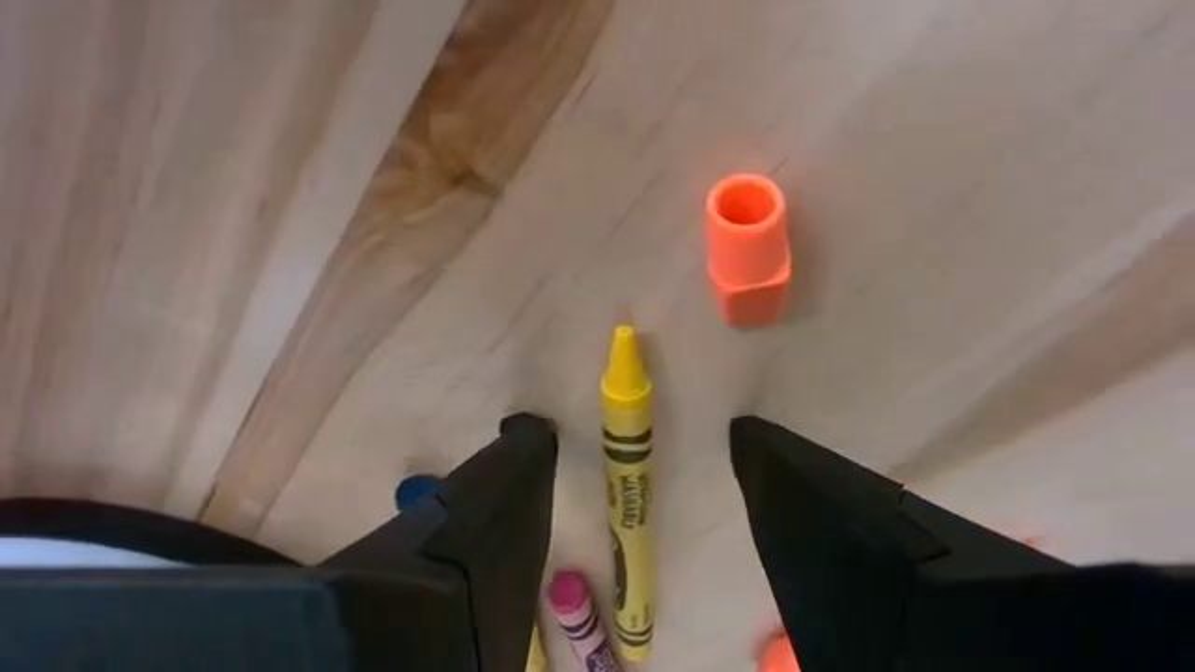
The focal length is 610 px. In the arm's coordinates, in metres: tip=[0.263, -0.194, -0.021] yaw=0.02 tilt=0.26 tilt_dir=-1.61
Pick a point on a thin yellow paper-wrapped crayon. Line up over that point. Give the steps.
Thin yellow paper-wrapped crayon: at (628, 488)
Where the gripper would land: (657, 446)
Offset right in the picture ≈ -0.005 m
Offset up in the picture ≈ 0.001 m
Picture right, in the arm's axes = (cos(yaw), sin(yaw)) = (cos(0.02), sin(0.02)) = (1.000, 0.020)
Picture up, in the arm's axes = (-sin(yaw), cos(yaw)) = (-0.020, 1.000)
Move = offset right × picture right + offset up × picture up = -0.005 × (1.000, 0.020) + 0.001 × (-0.020, 1.000) = (-0.005, 0.001) m
New position = tip + move = (0.263, -0.194) + (-0.005, 0.001) = (0.258, -0.193) m
Length of the move = √((-0.005)² + 0.001²) = 0.005 m
Lined up already (within 0.02 m)? 0.005 < 0.02, so yes
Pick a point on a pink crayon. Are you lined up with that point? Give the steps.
Pink crayon: at (574, 616)
Where the gripper would land: (657, 446)
Offset right in the picture ≈ -0.016 m
Offset up in the picture ≈ -0.038 m
Picture right, in the arm's axes = (cos(yaw), sin(yaw)) = (cos(0.02), sin(0.02)) = (1.000, 0.020)
Picture up, in the arm's axes = (-sin(yaw), cos(yaw)) = (-0.020, 1.000)
Move = offset right × picture right + offset up × picture up = -0.016 × (1.000, 0.020) + (-0.038) × (-0.020, 1.000) = (-0.015, -0.038) m
New position = tip + move = (0.263, -0.194) + (-0.015, -0.038) = (0.248, -0.232) m
Length of the move = √((-0.015)² + (-0.038)²) = 0.041 m
Lined up (within 0.02 m)? 0.041 ≥ 0.02, so no
